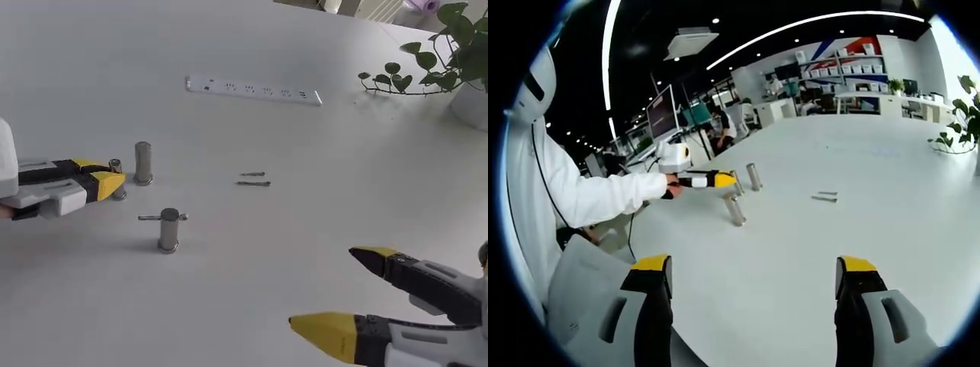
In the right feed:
Which one is deeper in the image, the surface at (829, 131) or the surface at (847, 268)?
The surface at (829, 131).
Does the surface at (752, 210) sit beyond the 700 mm mark from the camera? Yes or no?
No.
Please compute the straight-line distance between the surface at (829, 131) and the surface at (752, 210).
526 mm.
Report the depth value at the surface at (716, 249).
259 mm.
